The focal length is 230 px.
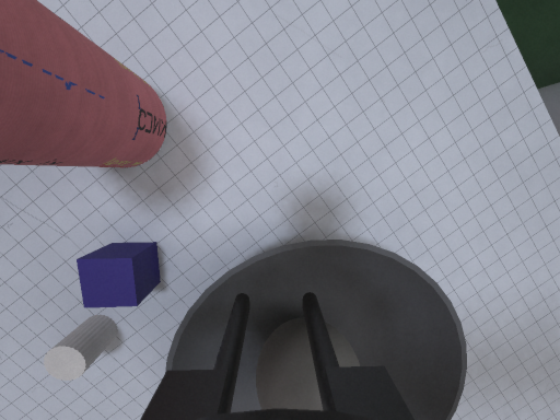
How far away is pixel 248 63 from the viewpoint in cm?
13.2

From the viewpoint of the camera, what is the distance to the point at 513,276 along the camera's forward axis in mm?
166

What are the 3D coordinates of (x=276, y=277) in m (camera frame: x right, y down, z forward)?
(-0.002, 0.043, 0.144)

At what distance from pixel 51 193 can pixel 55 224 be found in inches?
0.78

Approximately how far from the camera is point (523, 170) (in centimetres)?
15.3

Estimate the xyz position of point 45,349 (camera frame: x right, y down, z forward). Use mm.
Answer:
(-159, 95, 154)

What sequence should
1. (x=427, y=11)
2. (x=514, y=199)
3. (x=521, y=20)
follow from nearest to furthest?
(x=427, y=11), (x=514, y=199), (x=521, y=20)

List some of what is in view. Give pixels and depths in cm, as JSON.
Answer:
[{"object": "cube", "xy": [118, 275], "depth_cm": 12.0}, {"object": "cap", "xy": [80, 348], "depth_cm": 12.8}, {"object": "bowl", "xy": [351, 300], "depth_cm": 15.7}, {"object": "ball", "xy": [294, 366], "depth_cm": 10.9}]

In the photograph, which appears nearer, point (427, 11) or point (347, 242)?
point (347, 242)

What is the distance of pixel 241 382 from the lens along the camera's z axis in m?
0.156

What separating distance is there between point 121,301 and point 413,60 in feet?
0.713

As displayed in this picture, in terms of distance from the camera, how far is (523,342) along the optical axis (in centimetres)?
17.6

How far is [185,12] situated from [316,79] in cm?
8.1

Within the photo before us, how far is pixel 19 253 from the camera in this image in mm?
143

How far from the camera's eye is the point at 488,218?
15.7 cm

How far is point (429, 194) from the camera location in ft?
0.498

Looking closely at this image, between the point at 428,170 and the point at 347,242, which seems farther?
the point at 428,170

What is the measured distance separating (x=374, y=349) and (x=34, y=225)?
23.8 cm
